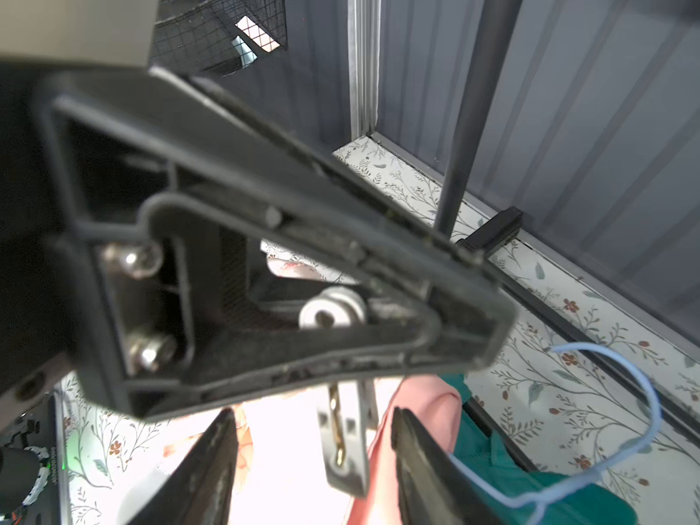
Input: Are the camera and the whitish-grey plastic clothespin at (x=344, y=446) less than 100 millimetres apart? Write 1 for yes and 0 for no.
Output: 1
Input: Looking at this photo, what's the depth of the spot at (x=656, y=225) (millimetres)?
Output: Approximately 401 millimetres.
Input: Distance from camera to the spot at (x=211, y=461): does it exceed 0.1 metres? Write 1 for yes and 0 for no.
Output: 0
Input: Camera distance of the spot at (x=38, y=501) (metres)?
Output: Approximately 0.317 metres.
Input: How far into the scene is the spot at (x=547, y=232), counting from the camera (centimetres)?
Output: Approximately 51.8 centimetres.
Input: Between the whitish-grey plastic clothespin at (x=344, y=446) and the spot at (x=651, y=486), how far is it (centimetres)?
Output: Approximately 43.2 centimetres.
